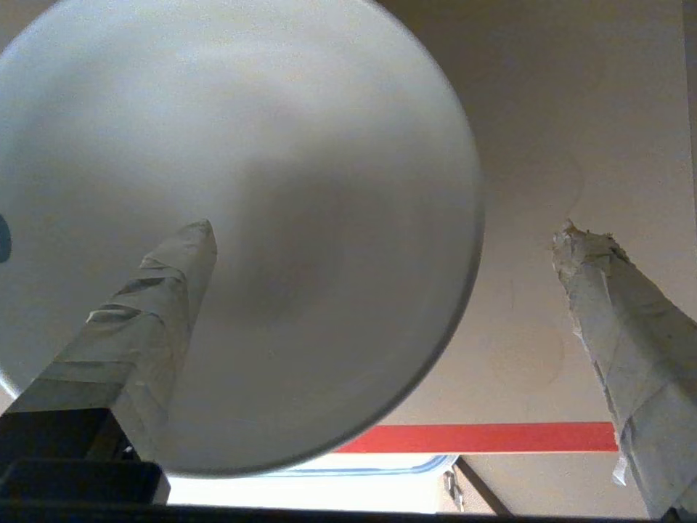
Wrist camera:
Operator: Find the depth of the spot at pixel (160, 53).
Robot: It's 12.8cm away.
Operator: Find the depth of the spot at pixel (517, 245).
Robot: It's 17.0cm away.
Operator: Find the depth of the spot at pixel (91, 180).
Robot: It's 12.8cm away.
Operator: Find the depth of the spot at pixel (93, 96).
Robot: It's 12.3cm away.
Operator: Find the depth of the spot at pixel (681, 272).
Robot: It's 17.1cm away.
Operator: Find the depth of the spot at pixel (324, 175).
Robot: It's 15.0cm away.
